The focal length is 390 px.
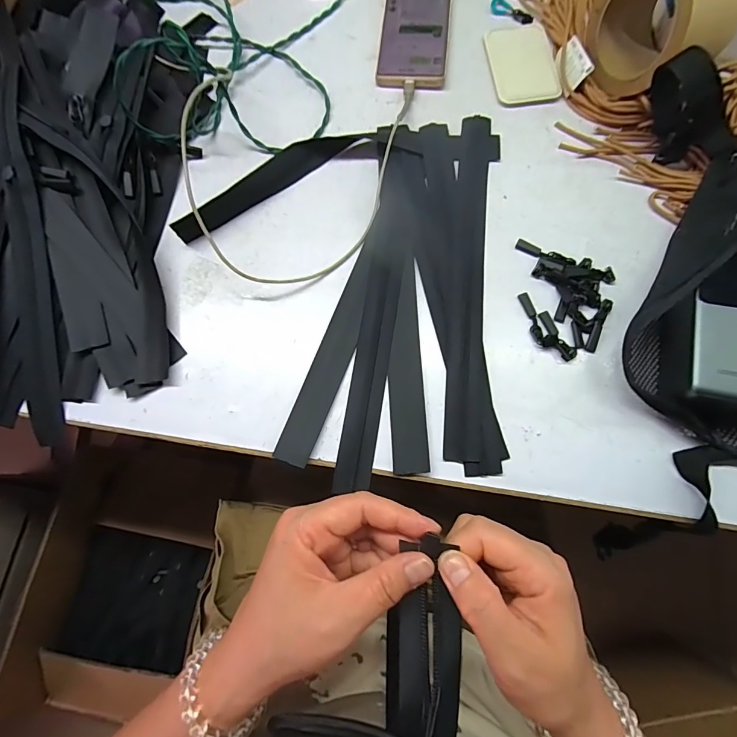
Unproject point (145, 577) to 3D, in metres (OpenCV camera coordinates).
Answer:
(-0.398, 0.373, 0.718)

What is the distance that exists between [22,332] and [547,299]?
18.71 inches

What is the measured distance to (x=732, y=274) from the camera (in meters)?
0.304

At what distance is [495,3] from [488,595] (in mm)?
600

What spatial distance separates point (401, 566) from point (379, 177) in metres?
0.349

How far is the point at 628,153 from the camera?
15.46 inches

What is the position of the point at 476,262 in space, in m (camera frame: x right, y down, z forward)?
(0.104, -0.102, 0.376)

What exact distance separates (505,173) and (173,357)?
0.370 metres

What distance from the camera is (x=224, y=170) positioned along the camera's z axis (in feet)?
1.377

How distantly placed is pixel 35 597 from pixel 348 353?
70.3 cm

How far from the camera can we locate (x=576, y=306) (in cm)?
35.4

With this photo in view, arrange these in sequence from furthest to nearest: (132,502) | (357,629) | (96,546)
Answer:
(132,502) > (96,546) > (357,629)

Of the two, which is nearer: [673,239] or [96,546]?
[673,239]

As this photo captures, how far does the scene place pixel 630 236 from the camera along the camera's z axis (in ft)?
1.230

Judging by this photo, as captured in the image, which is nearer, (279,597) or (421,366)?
(279,597)

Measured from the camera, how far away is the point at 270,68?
0.446 metres

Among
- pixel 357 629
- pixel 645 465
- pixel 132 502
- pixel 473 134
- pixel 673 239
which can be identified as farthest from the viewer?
pixel 132 502

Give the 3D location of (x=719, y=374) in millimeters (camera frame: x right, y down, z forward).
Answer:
(265, 4, 289)

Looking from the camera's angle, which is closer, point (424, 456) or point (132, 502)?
point (424, 456)

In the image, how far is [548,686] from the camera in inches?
7.32

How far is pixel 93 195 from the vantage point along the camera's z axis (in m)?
0.382

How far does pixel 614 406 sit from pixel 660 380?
46 millimetres

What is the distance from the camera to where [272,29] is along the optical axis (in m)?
0.463
